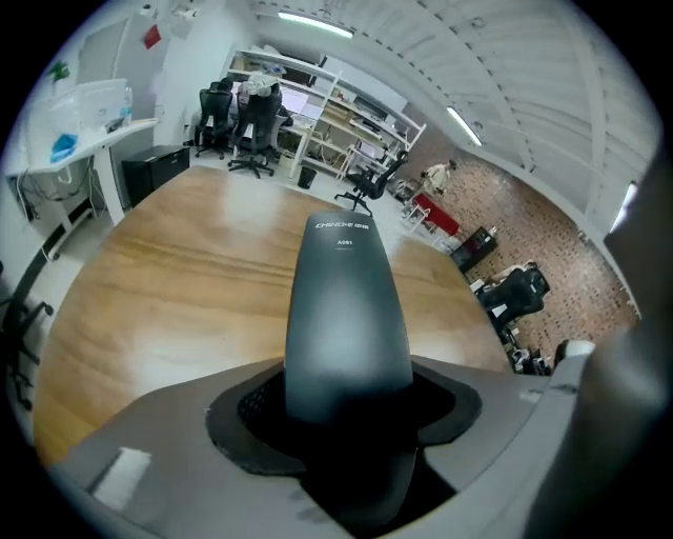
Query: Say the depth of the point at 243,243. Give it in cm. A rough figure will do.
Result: Estimated at 19 cm.
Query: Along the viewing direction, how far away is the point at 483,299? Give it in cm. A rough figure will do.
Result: I'd estimate 128 cm.
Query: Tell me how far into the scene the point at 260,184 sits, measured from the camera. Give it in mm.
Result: The camera is 306 mm from the point at 260,184.
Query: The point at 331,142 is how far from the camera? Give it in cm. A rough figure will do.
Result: Its depth is about 243 cm.
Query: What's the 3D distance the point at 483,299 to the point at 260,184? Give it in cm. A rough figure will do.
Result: The distance is about 198 cm.
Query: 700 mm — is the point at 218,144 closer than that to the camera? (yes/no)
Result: no
